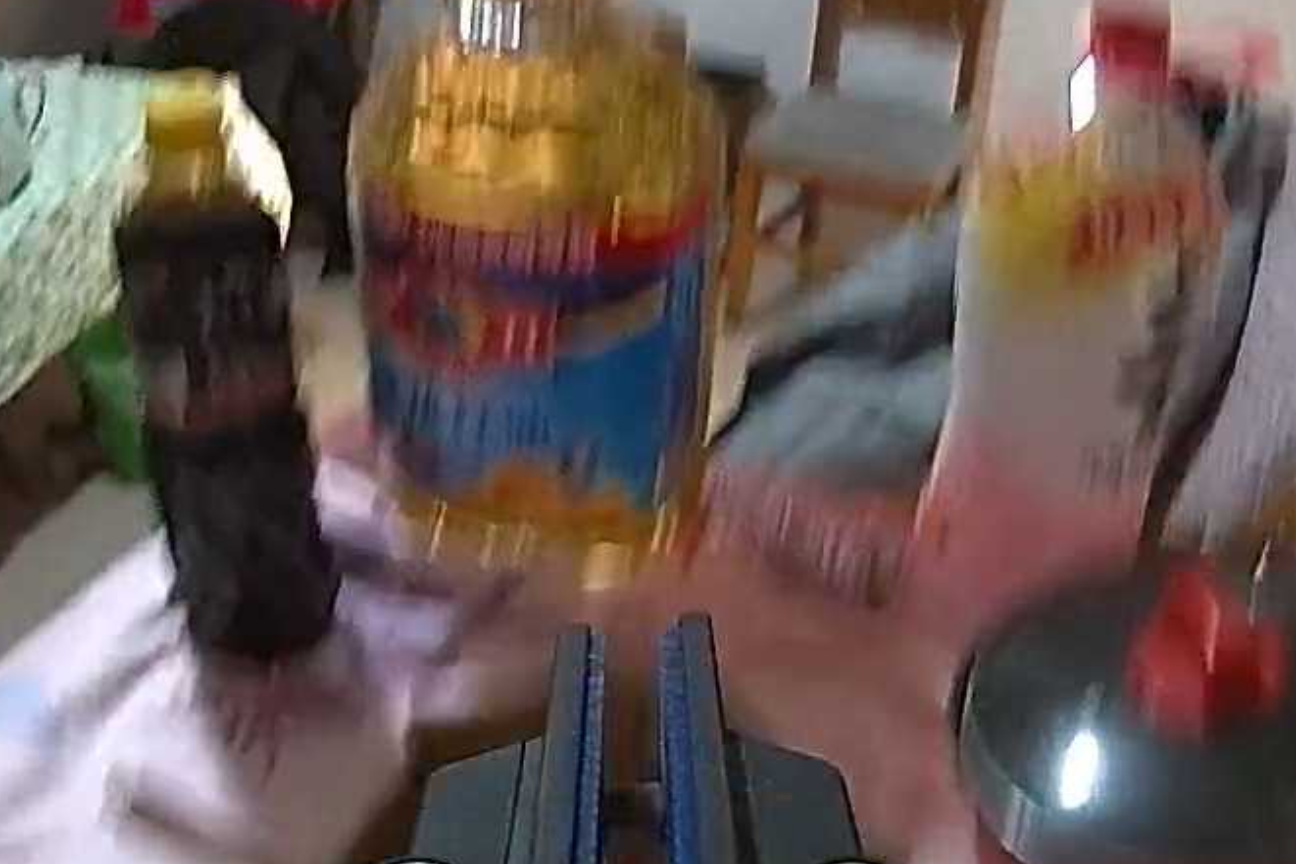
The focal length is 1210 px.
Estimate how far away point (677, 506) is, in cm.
56.9
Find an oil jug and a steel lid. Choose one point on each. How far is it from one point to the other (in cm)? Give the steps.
Oil jug: pixel (540, 257), depth: about 48.3 cm
Steel lid: pixel (1193, 725), depth: about 33.3 cm
Difference across the image: about 26.1 cm
Depth difference = 48.3 - 33.3 = 15.0 cm
Total distance = sqrt(difference across the image^2 + depth difference^2) = sqrt(26.1^2 + 15.0^2) = 30.1 cm
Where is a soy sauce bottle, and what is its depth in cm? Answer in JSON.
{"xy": [226, 390], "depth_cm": 48.0}
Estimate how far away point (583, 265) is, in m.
0.483
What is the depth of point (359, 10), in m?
2.771
